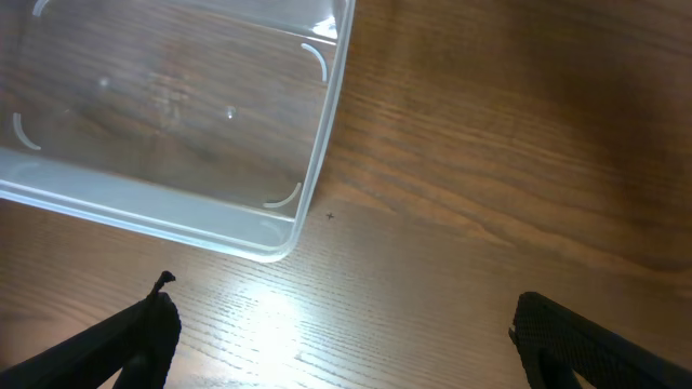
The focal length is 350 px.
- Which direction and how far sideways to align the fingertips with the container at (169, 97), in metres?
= 0.158 left
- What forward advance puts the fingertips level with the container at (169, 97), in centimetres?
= 24.7
